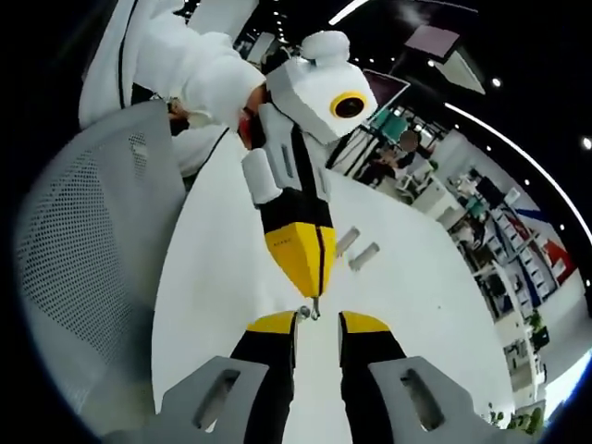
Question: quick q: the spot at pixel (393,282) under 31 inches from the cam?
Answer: yes

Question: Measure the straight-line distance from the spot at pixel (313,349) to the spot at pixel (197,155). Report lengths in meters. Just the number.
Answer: 0.798

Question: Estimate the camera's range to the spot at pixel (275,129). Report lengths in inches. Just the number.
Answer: 4.5

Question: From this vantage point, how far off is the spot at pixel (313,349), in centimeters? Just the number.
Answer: 21.6

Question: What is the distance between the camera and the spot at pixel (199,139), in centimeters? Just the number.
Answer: 68.6

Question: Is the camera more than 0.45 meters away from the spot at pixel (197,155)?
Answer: yes

